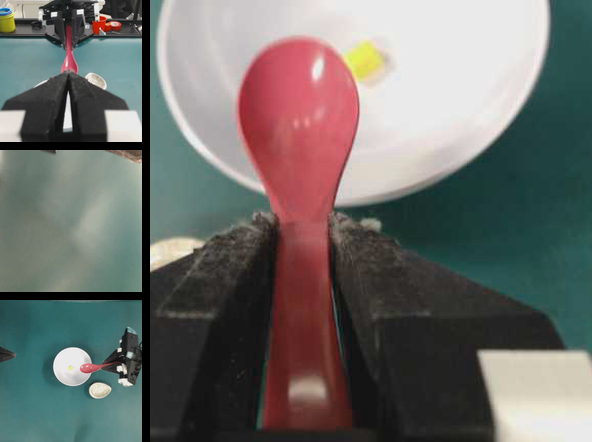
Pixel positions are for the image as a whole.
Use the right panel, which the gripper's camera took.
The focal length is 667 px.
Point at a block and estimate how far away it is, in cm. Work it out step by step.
Location: (366, 60)
Endpoints: (355, 47), (373, 74)
Size in pixels = sqrt((373 - 355)^2 + (74 - 47)^2) = 32 px
True size ≈ 1.5 cm
Distance from the camera = focal length * true size / size in pixels = 667 * 1.5 / 32 = 31.3 cm
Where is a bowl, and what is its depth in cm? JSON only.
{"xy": [453, 73], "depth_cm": 29.8}
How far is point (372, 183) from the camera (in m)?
0.262
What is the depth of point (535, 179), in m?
0.300
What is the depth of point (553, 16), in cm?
32.4
